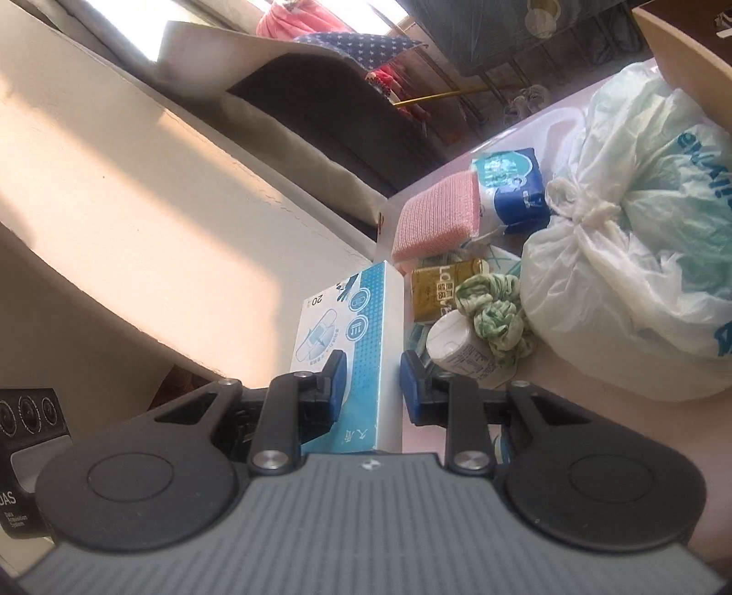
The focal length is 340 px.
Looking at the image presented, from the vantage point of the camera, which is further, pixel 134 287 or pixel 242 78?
pixel 242 78

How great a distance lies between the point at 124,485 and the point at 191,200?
447 mm

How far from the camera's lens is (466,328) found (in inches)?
10.95

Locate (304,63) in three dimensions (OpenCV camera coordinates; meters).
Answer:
(-0.155, -0.501, 0.665)

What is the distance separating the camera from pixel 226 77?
18.52 inches

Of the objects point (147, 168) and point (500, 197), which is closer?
point (500, 197)

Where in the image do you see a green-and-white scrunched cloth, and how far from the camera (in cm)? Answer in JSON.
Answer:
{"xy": [497, 311], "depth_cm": 25.6}

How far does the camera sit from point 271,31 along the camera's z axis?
115.2cm

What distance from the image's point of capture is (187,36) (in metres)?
0.373

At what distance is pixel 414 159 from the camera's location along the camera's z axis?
85.2 centimetres

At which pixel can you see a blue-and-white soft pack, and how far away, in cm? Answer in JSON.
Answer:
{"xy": [513, 192], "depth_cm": 32.3}

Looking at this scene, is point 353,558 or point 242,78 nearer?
point 353,558

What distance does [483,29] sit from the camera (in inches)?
38.49

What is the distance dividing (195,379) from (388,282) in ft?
2.276

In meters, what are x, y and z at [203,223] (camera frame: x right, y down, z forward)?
(-0.227, -0.078, 0.419)

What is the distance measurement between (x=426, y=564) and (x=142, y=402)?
0.826m

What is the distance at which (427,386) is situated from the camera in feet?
0.328

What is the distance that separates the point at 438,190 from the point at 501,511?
1.129 ft

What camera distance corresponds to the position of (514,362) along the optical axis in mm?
273
